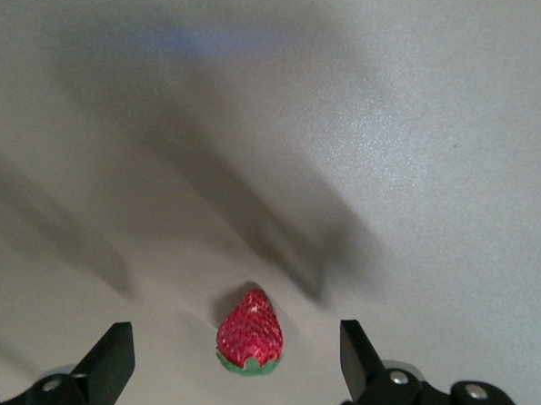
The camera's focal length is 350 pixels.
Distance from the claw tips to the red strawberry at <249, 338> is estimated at 0.010 m.
